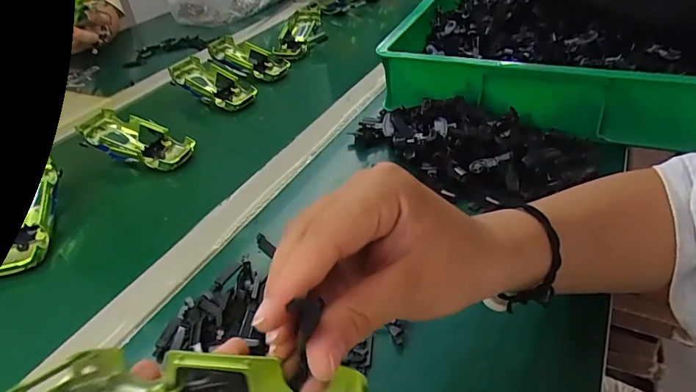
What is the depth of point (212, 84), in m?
0.63
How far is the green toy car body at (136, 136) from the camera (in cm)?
52.2
